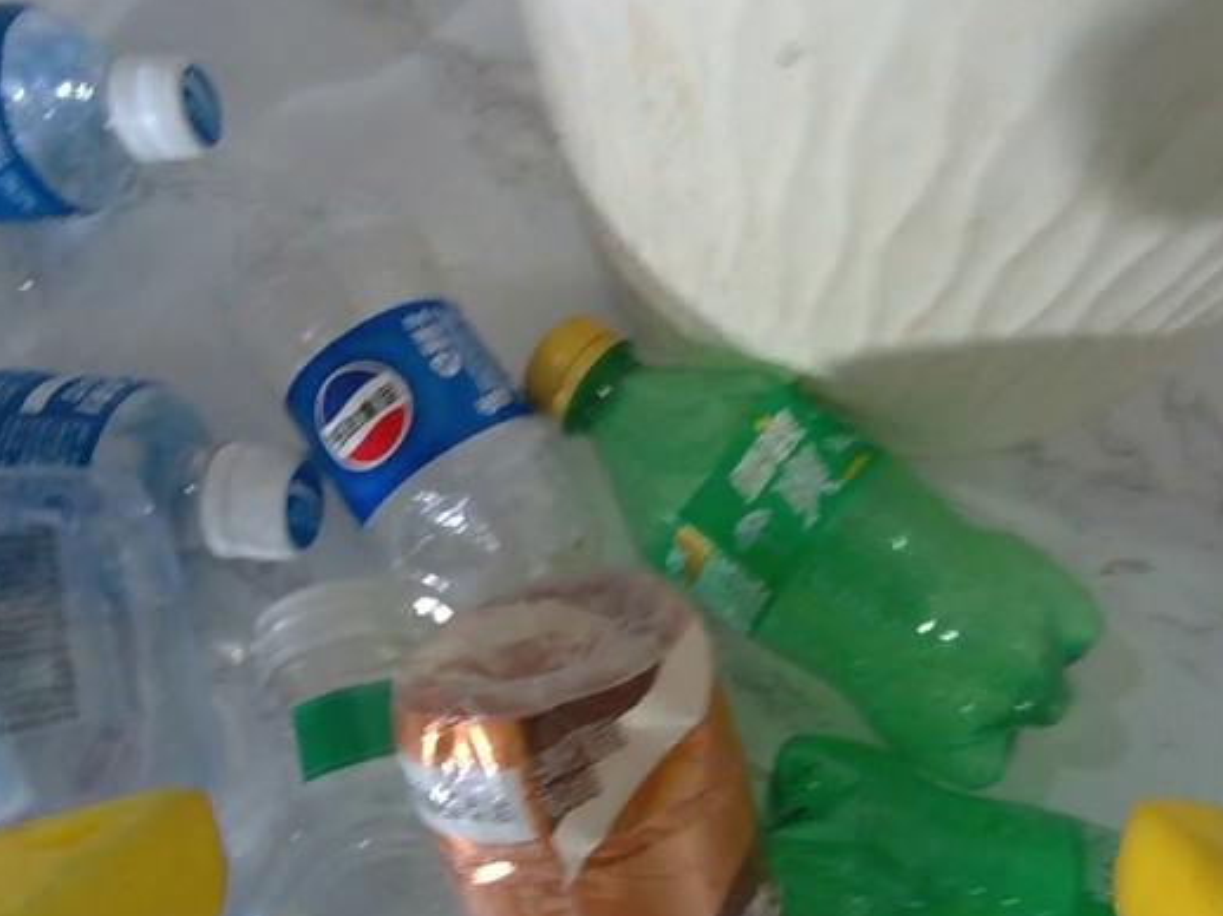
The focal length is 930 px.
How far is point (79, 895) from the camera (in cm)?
7.3
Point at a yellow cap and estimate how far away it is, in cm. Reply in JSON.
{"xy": [574, 362], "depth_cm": 25.1}
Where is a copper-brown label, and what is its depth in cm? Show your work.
Location: (596, 834)
Endpoints: (450, 869), (750, 777)
Size in pixels = √((750 − 450)² + (869 − 777)²) = 314 px
Real size ≈ 5.7 cm
Distance from the camera = focal length × real size / size in pixels = 930 × 5.7 / 314 = 16.9 cm
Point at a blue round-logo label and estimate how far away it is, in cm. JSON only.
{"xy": [402, 411], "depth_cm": 23.5}
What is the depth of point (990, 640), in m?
0.216
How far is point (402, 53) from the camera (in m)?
0.340
